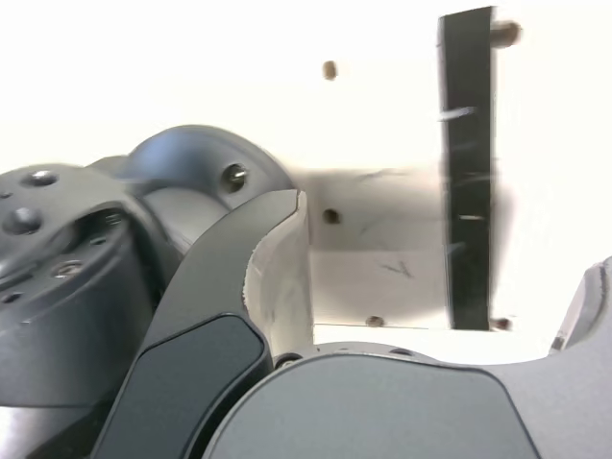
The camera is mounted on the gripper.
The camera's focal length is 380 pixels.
> Give the depth of the black strip at (466,171) relative to the camera. (in millimeters) Leave out the unit.
160
> Tell me the distance from the viewpoint to the spot at (538,117). (in millimeters) Leave out the unit.
142
> What depth does the camera see the spot at (181,38) at? (in millimeters) Leave out the unit.
160
> Tell me the distance from the viewpoint to the spot at (134,23). (in millimeters) Leave out the unit.
162
